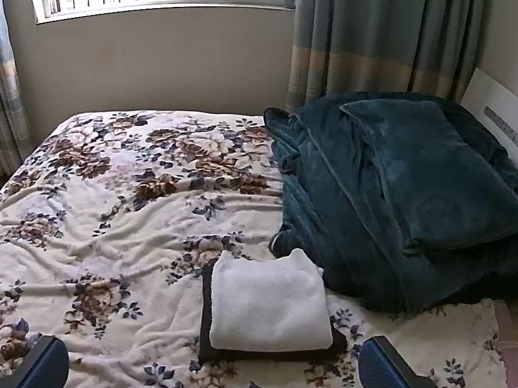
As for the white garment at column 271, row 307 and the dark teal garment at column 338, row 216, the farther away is the dark teal garment.
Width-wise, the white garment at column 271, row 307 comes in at 24.2 centimetres.
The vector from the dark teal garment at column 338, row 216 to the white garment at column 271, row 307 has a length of 33.9 centimetres.
